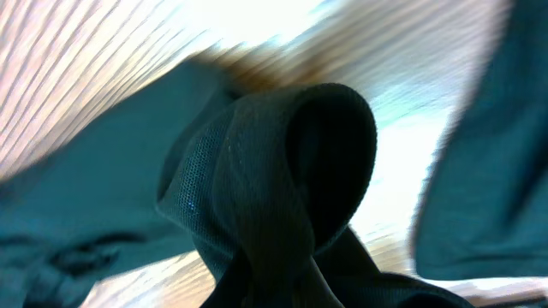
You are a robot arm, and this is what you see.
Operator: Which of the spot at pixel [442, 38] and the spot at pixel [258, 236] is the camera farther from? Reply in plain English.
Robot: Of the spot at pixel [442, 38] and the spot at pixel [258, 236], the more remote from the camera is the spot at pixel [442, 38].
Operator: how far is it the spot at pixel [258, 236] to the spot at pixel [358, 233]
Reply in plain English.
Robot: The 3D distance between the spot at pixel [258, 236] and the spot at pixel [358, 233] comes to 20.3 cm.
Operator: The spot at pixel [170, 79] is how far from the camera? Reply in plain English.
Robot: From the lens, the spot at pixel [170, 79] is about 20.4 cm away.
Operator: How far off is the spot at pixel [34, 177] from whoever took this picture? Reply in plain English.
Robot: Seen from the camera, the spot at pixel [34, 177] lies at a depth of 27.2 cm.
Operator: Quick one: the spot at pixel [247, 288] nearer the lens than the spot at pixel [391, 149]?
Robot: yep
Operator: Tell me the distance from the viewpoint to the spot at pixel [358, 233]. Reply in plain English.
Robot: The camera sees the spot at pixel [358, 233] at a depth of 25.5 cm.
